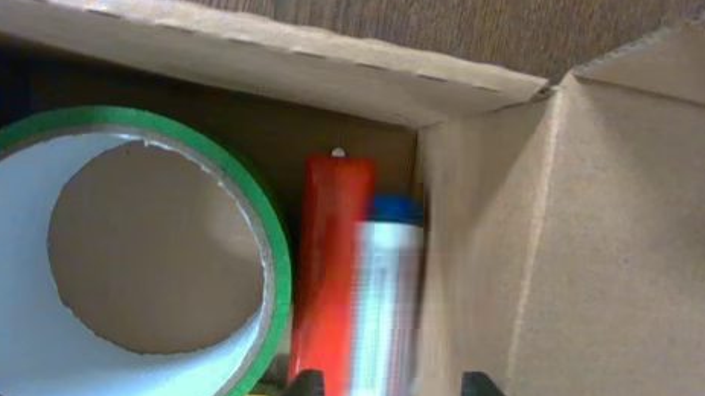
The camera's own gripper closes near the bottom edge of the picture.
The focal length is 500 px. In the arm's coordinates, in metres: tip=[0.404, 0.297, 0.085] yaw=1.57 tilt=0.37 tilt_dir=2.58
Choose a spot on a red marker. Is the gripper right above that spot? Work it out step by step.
Red marker: pixel (326, 290)
Spot straight below the gripper: (356, 305)
Error right in the image: about -0.009 m
Error up in the image: about 0.005 m
Image right, in the arm's axes = (cos(yaw), sin(yaw)) = (cos(1.57), sin(1.57)) = (0.001, 1.000)
Image up, in the arm's axes = (-sin(yaw), cos(yaw)) = (-1.000, 0.001)
Move = error right * image right + error up * image up = -0.009 * (0.001, 1.000) + 0.005 * (-1.000, 0.001) = (-0.005, -0.009) m
Goal = tip + move = (0.404, 0.297) + (-0.005, -0.009) = (0.399, 0.288) m
Length of the move = sqrt((-0.005)^2 + (-0.009)^2) = 0.010 m
Lined up (within 0.02 m)? 0.010 < 0.02, so yes
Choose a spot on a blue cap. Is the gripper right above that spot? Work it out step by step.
Blue cap: pixel (396, 210)
Spot straight below the gripper: (356, 305)
Error right in the image: about 0.014 m
Error up in the image: about 0.028 m
Image right, in the arm's axes = (cos(yaw), sin(yaw)) = (cos(1.57), sin(1.57)) = (0.001, 1.000)
Image up, in the arm's axes = (-sin(yaw), cos(yaw)) = (-1.000, 0.001)
Move = error right * image right + error up * image up = 0.014 * (0.001, 1.000) + 0.028 * (-1.000, 0.001) = (-0.028, 0.014) m
Goal = tip + move = (0.404, 0.297) + (-0.028, 0.014) = (0.376, 0.311) m
Length of the move = sqrt((-0.028)^2 + 0.014^2) = 0.031 m
Lined up (within 0.02 m)? 0.031 >= 0.02, so no
